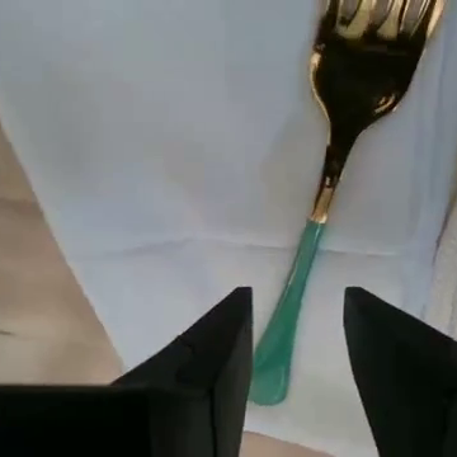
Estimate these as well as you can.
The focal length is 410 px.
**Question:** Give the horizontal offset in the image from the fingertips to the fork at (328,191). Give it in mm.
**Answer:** 14mm to the right

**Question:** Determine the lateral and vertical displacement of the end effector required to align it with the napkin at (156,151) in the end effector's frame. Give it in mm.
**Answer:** 41mm to the left and 34mm up

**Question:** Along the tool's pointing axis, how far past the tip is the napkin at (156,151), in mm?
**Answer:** approximately 40mm

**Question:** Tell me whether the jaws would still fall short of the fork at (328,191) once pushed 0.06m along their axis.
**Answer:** no

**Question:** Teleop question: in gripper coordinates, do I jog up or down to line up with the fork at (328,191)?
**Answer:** up

